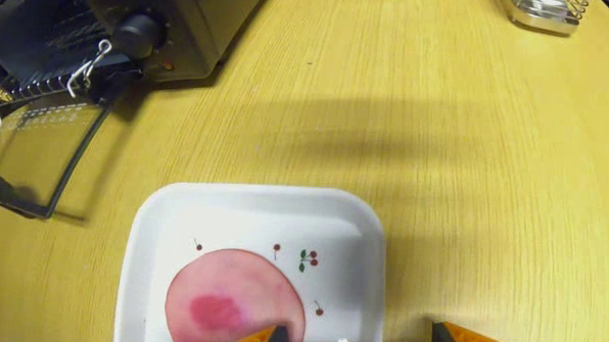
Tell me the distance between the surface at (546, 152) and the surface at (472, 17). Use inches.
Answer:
7.2 in
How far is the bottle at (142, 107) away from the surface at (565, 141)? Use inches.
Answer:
bottle not found
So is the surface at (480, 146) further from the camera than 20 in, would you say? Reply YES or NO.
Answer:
NO
